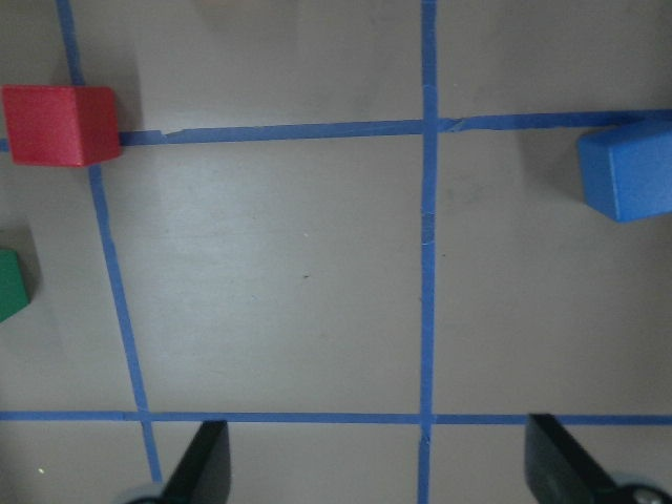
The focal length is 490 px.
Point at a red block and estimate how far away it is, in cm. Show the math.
Position in the image: (59, 125)
Endpoints: (61, 86), (61, 165)
Apparent span = 165 - 86 = 79 px
True span ≈ 4.8 cm
Distance = focal length × true span / apparent span = 490 × 4.8 / 79 = 29.8 cm
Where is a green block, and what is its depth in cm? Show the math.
Position in the image: (13, 291)
Endpoints: (14, 251), (14, 313)
Apparent span = 313 - 251 = 62 px
True span ≈ 4.9 cm
Distance = focal length × true span / apparent span = 490 × 4.9 / 62 = 38.7 cm
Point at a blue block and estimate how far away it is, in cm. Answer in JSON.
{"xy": [626, 160], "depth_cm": 28.5}
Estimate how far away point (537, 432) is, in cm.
13.6
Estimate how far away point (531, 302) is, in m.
0.371
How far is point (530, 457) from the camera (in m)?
0.141
